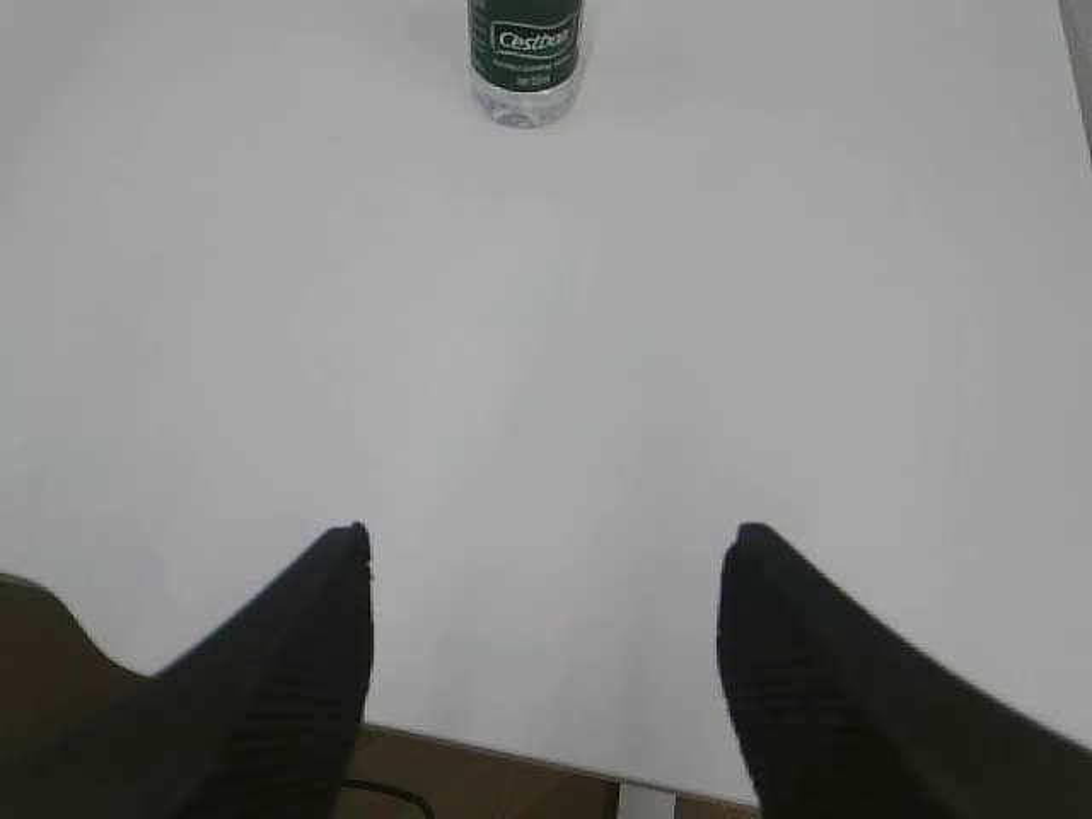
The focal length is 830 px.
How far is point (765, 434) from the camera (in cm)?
36.5
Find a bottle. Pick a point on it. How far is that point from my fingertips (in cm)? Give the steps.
Where the fingertips would meet: pixel (541, 554), depth ≈ 12.1 cm
Bottle: pixel (524, 41), depth ≈ 40.3 cm
Ahead = object depth − fingertip depth = 40.3 − 12.1 = 28.2 cm
Right of the fingertips ≈ -1.1 cm
Down from the fingertips ≈ -18.7 cm
Total distance = √(ahead² + right² + down²) = √(28.2² + (-1.1)² + (-18.7)²) = 33.9 cm
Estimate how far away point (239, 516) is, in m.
0.336
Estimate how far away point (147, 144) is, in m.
0.435
